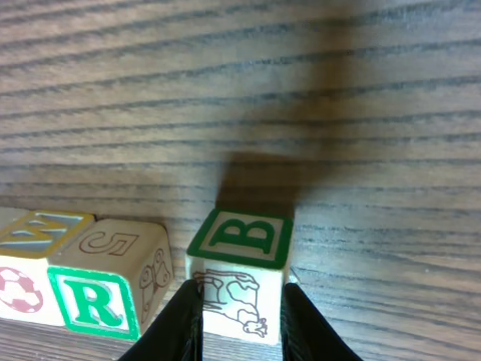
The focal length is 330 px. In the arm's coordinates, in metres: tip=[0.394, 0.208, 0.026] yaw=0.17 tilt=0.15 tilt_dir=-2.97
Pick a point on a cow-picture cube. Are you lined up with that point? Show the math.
Cow-picture cube: at (238, 247)
Where the gripper would land: (250, 298)
Gap right in the picture ≈ -0.005 m
Gap up in the picture ≈ 0.012 m
Picture right, in the arm's axes = (cos(yaw), sin(yaw)) = (cos(0.17), sin(0.17)) = (0.986, 0.169)
Picture up, in the arm's axes = (-sin(yaw), cos(yaw)) = (-0.169, 0.986)
Move = gap right × picture right + gap up × picture up = -0.005 × (0.986, 0.169) + 0.012 × (-0.169, 0.986) = (-0.007, 0.011) m
New position = tip + move = (0.394, 0.208) + (-0.007, 0.011) = (0.387, 0.219) m
Distance to move = √((-0.007)² + 0.011²) = 0.013 m
Lined up (within 0.02 m)? 0.013 < 0.02, so yes
